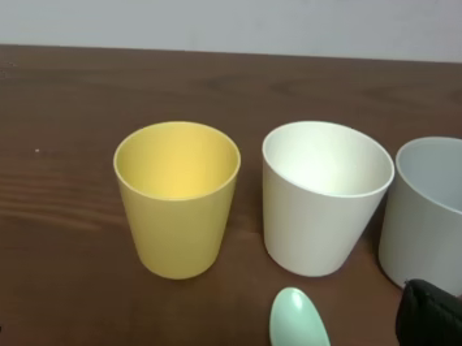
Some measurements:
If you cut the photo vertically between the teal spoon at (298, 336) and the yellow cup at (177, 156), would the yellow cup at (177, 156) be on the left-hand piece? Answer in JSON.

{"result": "yes"}

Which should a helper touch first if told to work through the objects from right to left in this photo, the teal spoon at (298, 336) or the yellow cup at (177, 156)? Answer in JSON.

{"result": "the teal spoon"}

